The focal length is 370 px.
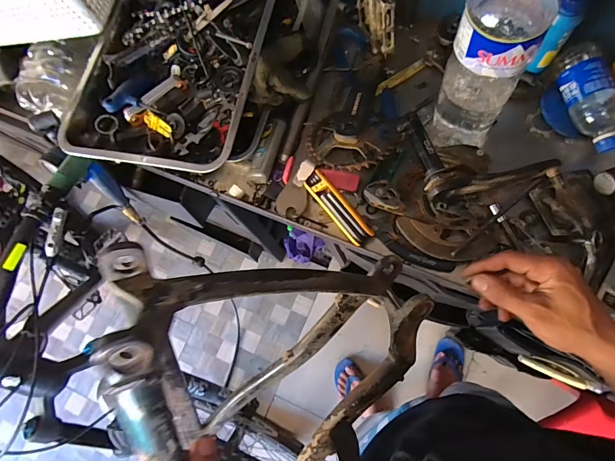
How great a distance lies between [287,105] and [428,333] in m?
0.988

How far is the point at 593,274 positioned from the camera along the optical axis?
442mm

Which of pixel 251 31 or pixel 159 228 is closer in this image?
pixel 251 31

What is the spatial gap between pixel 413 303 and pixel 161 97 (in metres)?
0.503

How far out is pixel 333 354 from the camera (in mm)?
1300

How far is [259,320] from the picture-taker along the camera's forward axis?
139.2 cm

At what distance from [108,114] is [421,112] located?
508mm

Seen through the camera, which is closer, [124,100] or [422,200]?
[422,200]

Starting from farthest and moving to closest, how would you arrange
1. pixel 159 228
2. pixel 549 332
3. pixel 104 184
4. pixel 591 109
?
1. pixel 159 228
2. pixel 104 184
3. pixel 591 109
4. pixel 549 332

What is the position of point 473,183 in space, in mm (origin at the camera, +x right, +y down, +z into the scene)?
(235, -66, 493)

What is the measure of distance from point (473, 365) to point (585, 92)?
3.222 ft

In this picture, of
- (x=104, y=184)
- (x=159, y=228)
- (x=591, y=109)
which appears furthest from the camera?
(x=159, y=228)

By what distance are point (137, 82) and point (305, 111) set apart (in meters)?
0.279

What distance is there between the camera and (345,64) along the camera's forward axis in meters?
0.645

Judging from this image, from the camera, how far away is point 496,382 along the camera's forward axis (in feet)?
3.809

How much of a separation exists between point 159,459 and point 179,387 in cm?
15.5

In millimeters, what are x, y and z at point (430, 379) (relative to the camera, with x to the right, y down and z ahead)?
(422, 510, 1214)

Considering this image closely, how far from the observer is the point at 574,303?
305 millimetres

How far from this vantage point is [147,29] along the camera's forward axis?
2.056 feet

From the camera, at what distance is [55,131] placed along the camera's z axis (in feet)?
2.037

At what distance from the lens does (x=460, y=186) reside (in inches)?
19.36

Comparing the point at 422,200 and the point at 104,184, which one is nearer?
the point at 422,200

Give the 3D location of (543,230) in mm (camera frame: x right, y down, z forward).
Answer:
(347, 0, 503)
